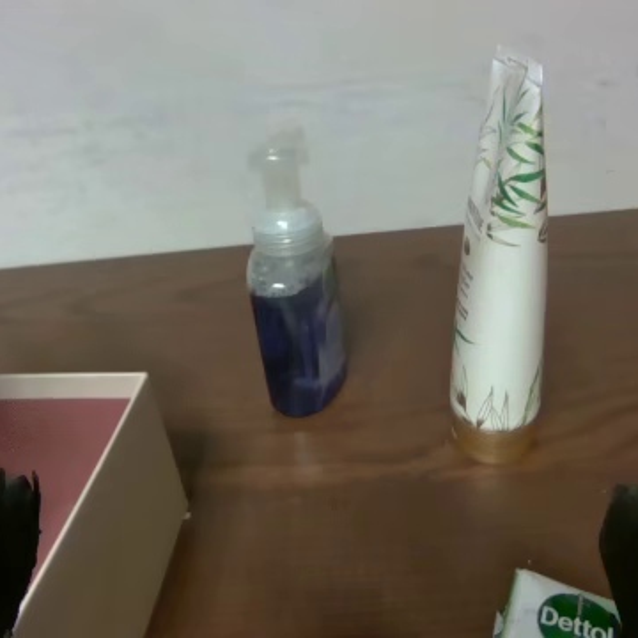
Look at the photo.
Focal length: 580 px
[request] Reading across the image the way English is read, which one comes earlier, the bottle at (293, 280) or the small green-and-white Dettol packet at (553, 610)?
[reply] the bottle
[request] If a tape measure were stretched from the small green-and-white Dettol packet at (553, 610) to the bottle at (293, 280), which way would it unroll in the image, left or right?
[reply] left
[request] If a printer prints this photo starting from its bottom edge, which of the small green-and-white Dettol packet at (553, 610) or the bottle at (293, 280) gets printed first?
[reply] the small green-and-white Dettol packet
[request] For an observer way out past the bottle at (293, 280) and the small green-and-white Dettol packet at (553, 610), facing the camera, which would be the background object, the bottle at (293, 280) or the small green-and-white Dettol packet at (553, 610)?
[reply] the small green-and-white Dettol packet
[request] Once the picture is rotated 180 degrees, which would have the smaller top-origin y pixel value, the small green-and-white Dettol packet at (553, 610) or the bottle at (293, 280)?
[reply] the small green-and-white Dettol packet
